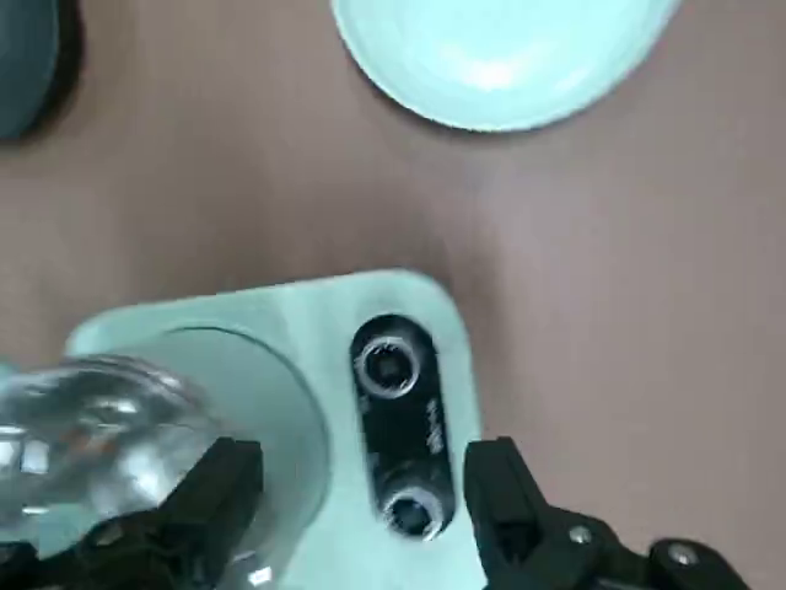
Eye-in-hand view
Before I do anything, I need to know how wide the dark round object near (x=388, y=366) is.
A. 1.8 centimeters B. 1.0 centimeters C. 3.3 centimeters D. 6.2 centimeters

C.

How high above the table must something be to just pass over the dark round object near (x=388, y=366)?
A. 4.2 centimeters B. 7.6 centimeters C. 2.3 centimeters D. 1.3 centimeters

B.

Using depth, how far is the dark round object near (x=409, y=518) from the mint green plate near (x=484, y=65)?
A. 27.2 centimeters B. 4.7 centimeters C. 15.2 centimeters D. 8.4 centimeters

A.

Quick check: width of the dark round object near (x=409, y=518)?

2.4 centimeters.

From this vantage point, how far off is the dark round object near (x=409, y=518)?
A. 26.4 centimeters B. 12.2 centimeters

A.

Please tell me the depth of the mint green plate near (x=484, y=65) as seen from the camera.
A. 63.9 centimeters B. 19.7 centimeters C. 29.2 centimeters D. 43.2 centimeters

C.

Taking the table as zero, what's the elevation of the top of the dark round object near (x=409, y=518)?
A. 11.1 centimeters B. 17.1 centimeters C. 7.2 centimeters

C.

